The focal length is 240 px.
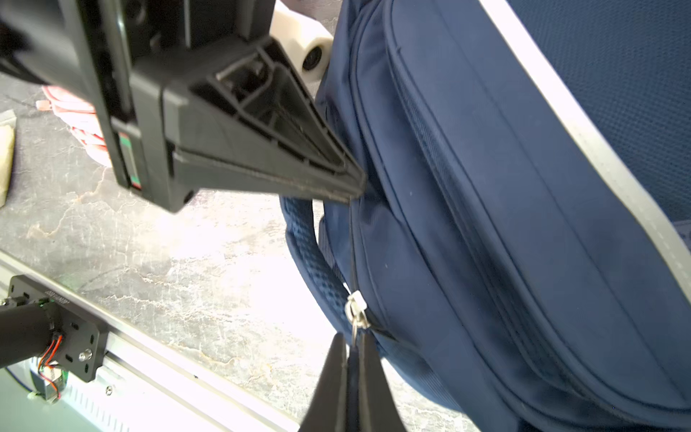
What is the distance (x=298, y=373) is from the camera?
0.234m

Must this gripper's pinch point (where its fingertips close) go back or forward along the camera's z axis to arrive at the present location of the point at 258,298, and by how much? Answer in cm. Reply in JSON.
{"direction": "forward", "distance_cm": 15.4}

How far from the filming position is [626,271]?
8.8 centimetres

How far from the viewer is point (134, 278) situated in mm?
304

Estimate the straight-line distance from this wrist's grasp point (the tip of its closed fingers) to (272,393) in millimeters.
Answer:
203

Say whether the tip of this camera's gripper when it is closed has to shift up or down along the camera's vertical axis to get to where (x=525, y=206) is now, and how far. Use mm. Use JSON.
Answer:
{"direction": "up", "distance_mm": 53}

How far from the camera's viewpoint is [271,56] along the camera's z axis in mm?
113

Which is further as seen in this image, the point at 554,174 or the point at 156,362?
the point at 156,362

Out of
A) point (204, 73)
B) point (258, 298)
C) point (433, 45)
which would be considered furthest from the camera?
point (258, 298)

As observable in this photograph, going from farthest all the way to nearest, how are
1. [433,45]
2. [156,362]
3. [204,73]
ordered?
[156,362] > [433,45] > [204,73]

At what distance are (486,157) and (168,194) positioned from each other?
5.08 inches

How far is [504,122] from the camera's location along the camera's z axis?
0.095 m

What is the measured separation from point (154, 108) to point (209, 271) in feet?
0.765

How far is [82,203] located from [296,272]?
34.2 centimetres

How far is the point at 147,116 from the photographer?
0.255 feet

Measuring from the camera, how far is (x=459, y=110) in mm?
98

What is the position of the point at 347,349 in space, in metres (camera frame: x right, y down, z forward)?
(0.000, 0.047, 0.090)

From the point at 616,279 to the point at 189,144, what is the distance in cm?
15.9

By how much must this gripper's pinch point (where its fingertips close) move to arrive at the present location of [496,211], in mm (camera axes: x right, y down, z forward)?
(57, -51, -1)

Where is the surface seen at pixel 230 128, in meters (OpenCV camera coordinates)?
(-0.039, -0.026, 0.081)

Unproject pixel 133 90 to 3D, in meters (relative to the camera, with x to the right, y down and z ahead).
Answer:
(-0.065, -0.035, 0.074)

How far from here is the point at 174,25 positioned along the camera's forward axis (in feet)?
0.270

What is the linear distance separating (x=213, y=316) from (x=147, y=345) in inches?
4.39

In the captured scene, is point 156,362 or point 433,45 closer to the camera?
point 433,45

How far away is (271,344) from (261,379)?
0.036m

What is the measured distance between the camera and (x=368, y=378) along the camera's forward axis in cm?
7.1

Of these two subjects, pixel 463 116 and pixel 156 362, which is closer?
pixel 463 116
